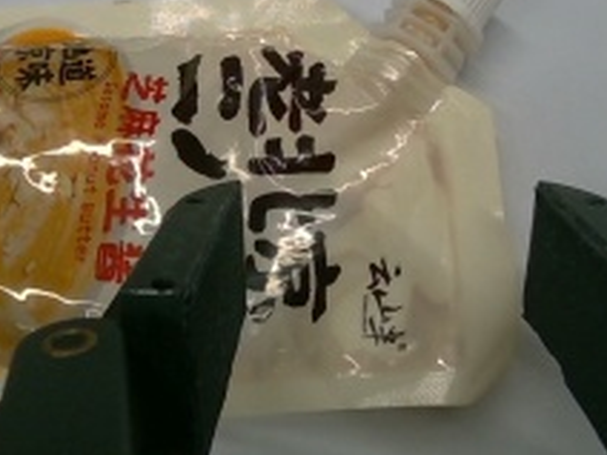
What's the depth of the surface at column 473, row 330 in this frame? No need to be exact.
4 inches
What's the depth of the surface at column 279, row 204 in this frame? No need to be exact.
5 inches
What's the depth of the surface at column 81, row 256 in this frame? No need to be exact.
5 inches
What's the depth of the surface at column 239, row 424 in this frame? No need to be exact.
5 inches
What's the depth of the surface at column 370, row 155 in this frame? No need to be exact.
5 inches
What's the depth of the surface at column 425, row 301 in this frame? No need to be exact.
5 inches
